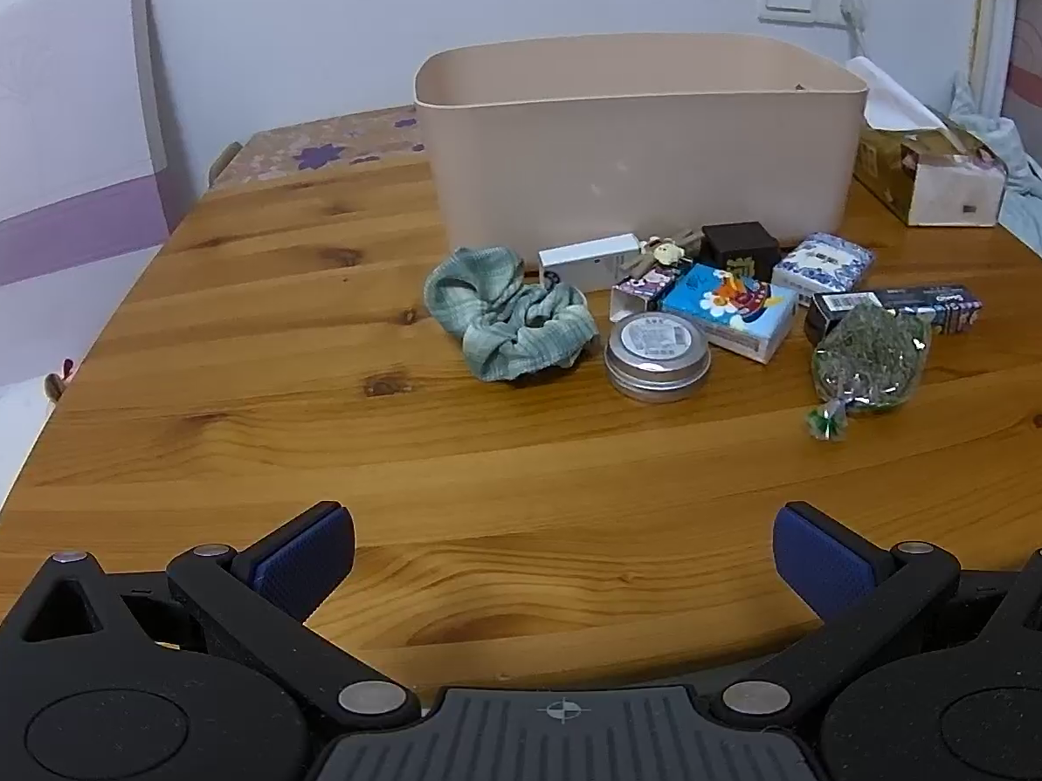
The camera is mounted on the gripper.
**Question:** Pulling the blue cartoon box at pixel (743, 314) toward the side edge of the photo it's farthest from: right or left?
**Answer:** left

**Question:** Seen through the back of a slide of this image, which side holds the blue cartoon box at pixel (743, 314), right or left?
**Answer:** left

